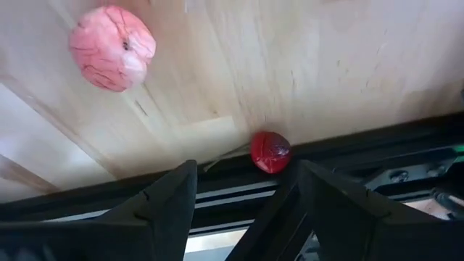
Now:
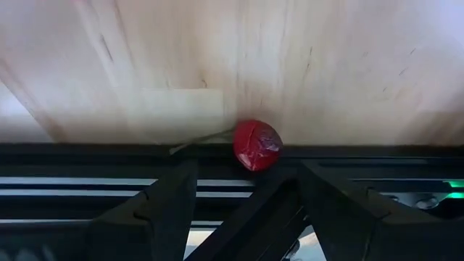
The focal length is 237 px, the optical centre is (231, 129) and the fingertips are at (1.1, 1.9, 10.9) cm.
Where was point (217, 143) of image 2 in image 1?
[238, 156]
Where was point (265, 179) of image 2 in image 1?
[285, 177]
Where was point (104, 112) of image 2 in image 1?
[148, 150]
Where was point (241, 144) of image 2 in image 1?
[256, 154]
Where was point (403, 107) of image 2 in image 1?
[390, 93]
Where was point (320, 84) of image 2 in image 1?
[308, 92]
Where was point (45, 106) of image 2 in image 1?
[106, 155]
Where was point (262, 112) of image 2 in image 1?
[268, 124]
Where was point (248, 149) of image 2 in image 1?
[262, 157]
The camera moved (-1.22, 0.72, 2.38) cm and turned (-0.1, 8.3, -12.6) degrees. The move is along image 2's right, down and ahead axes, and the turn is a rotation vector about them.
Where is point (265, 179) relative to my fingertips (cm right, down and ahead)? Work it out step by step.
Same point in image 1: (285, 177)
Lens distortion: small
With the camera's turn undone = (285, 177) rotated by (0.1, -8.3, 12.6) degrees = (239, 182)
Shift in x = 239 - 265 = -26 px
Pixels from centre = 239 - 231 = 8 px
Depth = (focal length * move right - pixels from centre * move ahead) / shift = (237 * (-1.22) - 8 * 2.38) / (-26) = (-289.14 - 19.04) / (-26) = -308.18 / (-26) = 11.9 cm
Right of the camera = (x - centre x) * depth / focal length = (265 - 231) * 11.9 / 237 = 1.7 cm
Down from the camera = (y - centre y) * depth / focal length = (179 - 129) * 11.9 / 237 = 2.5 cm
Offset = (right, down, depth) - fingertips = (1.7, 2.5, 11.9) - (1.1, 1.9, 10.9) = (0.6, 0.6, 1.0) cm
Between the fingers? maybe
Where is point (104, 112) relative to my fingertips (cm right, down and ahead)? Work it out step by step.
Same point in image 1: (148, 150)
Lens distortion: small, but the point shifts too little to triangulate reliably
Depth: about 10.8 cm
Right of the camera = (x - centre x) * depth / focal length = (104 - 231) * 10.8 / 237 = -5.8 cm
Down from the camera = (y - centre y) * depth / focal length = (112 - 129) * 10.8 / 237 = -0.8 cm
Offset = (right, down, depth) - fingertips = (-5.8, -0.8, 10.8) - (1.1, 1.9, 10.9) = (-6.9, -2.7, -0.1) cm
Between the fingers? no
